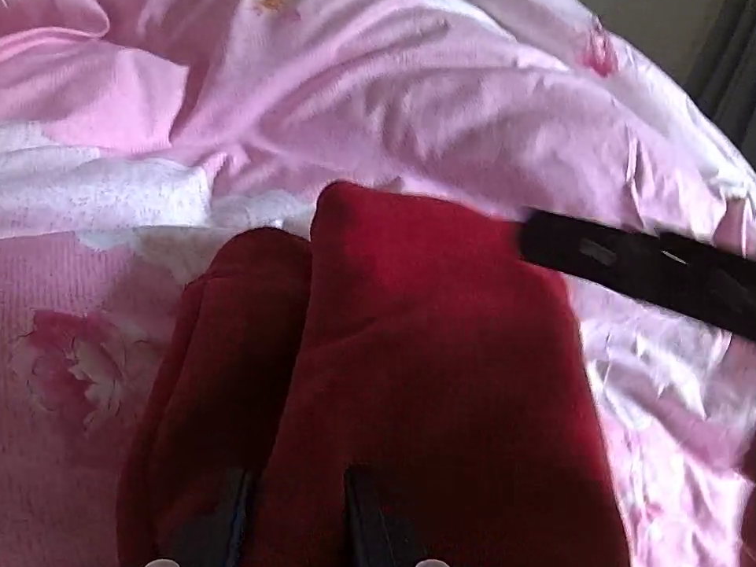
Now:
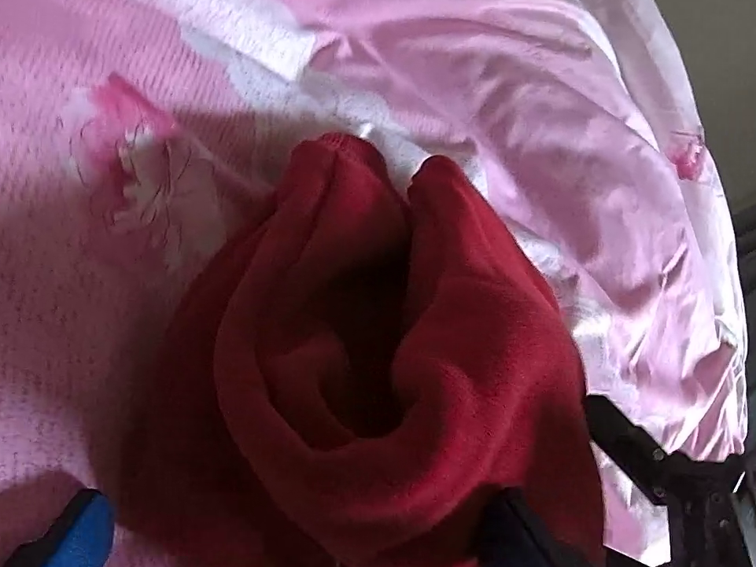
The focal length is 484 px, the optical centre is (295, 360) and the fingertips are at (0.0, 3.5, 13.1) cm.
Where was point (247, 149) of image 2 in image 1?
[177, 304]
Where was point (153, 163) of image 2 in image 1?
[99, 363]
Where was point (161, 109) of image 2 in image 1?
[88, 316]
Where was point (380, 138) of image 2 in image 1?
[289, 231]
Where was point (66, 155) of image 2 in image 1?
[29, 395]
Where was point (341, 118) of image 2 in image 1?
[254, 229]
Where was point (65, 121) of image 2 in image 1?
[18, 371]
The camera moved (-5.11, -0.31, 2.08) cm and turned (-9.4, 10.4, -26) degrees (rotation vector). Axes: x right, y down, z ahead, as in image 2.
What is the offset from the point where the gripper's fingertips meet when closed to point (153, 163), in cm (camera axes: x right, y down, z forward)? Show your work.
In image 1: (99, 363)
Lens distortion: large, but it mostly cancels out here
Without the rotation = (99, 363) rotated by (9.4, -10.4, 26) degrees = (23, 163)
Disparity in x = 23 - 153 = -130 px
Pixels from centre = 23 - 295 = -272 px
Depth = (focal length * move right - pixels from centre * move ahead) / disparity = (484 * (-5.11) - (-272) * 2.08) / (-130) = (-2473.24 - (-565.76)) / (-130) = -1907.48 / (-130) = 14.7 cm
Right of the camera ~ -4.7 cm
Down from the camera ~ -6.5 cm
Offset = (right, down, depth) - fingertips = (-4.7, -6.5, 14.7) - (0.0, 3.5, 13.1) = (-4.7, -10.0, 1.6) cm
Would the fingertips close on that exact spot? no
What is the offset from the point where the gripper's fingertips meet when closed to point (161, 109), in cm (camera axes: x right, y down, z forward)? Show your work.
In image 1: (88, 316)
Lens distortion: large, but it mostly cancels out here
Without the rotation = (88, 316) rotated by (9.4, -10.4, 26) degrees = (31, 106)
Disparity in x = 31 - 161 = -130 px
Pixels from centre = 31 - 295 = -264 px
Depth = (focal length * move right - pixels from centre * move ahead) / disparity = (484 * (-5.11) - (-264) * 2.08) / (-130) = (-2473.24 - (-549.12)) / (-130) = -1924.12 / (-130) = 14.8 cm
Right of the camera ~ -4.7 cm
Down from the camera ~ -8.7 cm
Offset = (right, down, depth) - fingertips = (-4.7, -8.7, 14.8) - (0.0, 3.5, 13.1) = (-4.7, -12.2, 1.7) cm
Would the fingertips close on that exact spot? no
